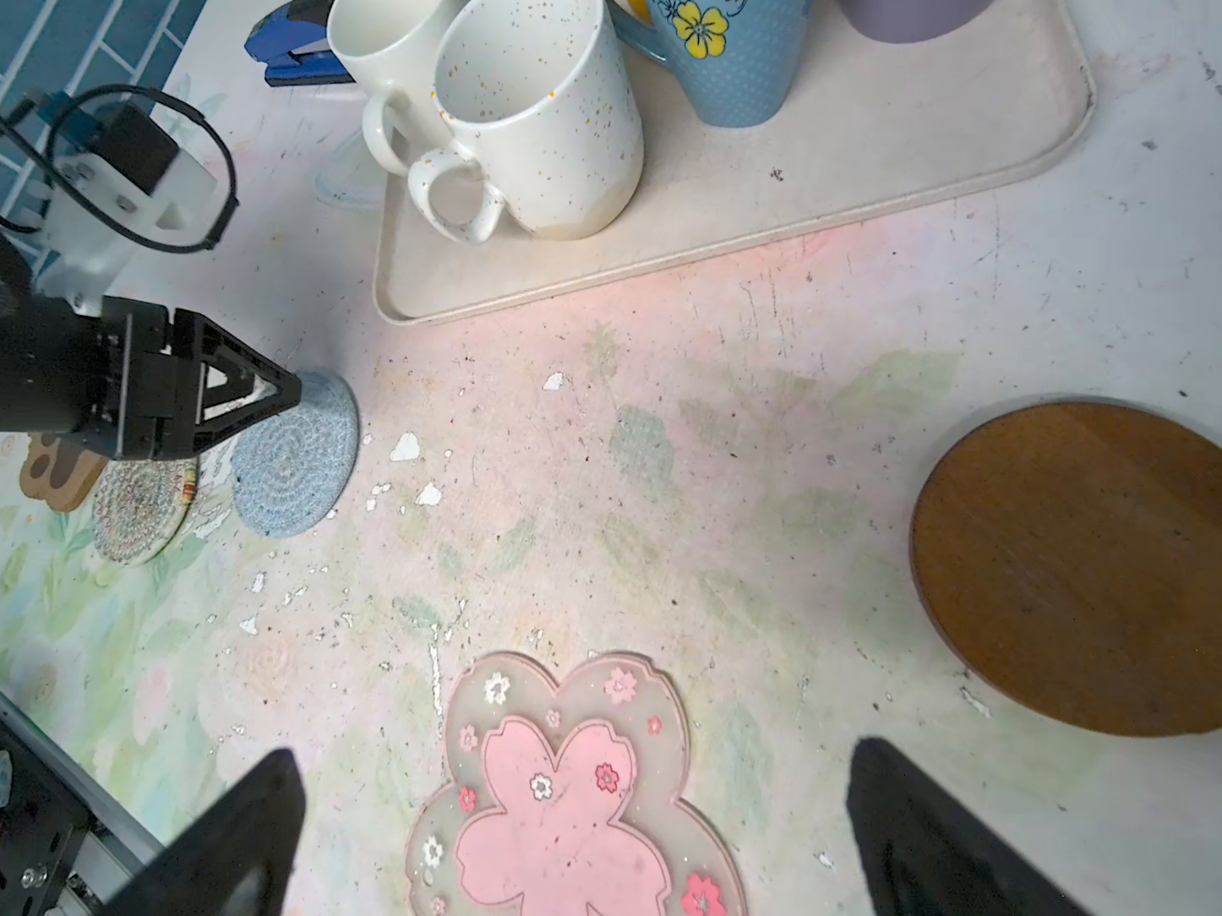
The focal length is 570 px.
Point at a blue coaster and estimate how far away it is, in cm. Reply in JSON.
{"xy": [298, 449], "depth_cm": 37.2}
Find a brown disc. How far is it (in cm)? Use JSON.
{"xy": [1110, 558], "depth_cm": 20.1}
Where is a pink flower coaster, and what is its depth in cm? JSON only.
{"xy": [558, 840], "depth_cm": 25.1}
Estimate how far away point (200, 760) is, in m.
0.337
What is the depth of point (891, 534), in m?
0.237
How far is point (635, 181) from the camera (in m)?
0.317
